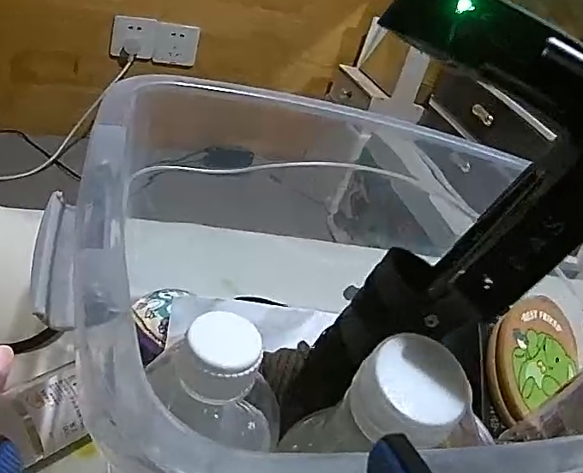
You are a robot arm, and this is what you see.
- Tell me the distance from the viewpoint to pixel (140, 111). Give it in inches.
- 11.1 in
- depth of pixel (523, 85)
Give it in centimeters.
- 15.2 cm
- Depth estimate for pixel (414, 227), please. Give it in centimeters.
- 40.9 cm
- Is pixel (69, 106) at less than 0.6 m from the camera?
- no
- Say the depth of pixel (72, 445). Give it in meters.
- 0.302 m
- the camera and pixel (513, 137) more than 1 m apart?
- no
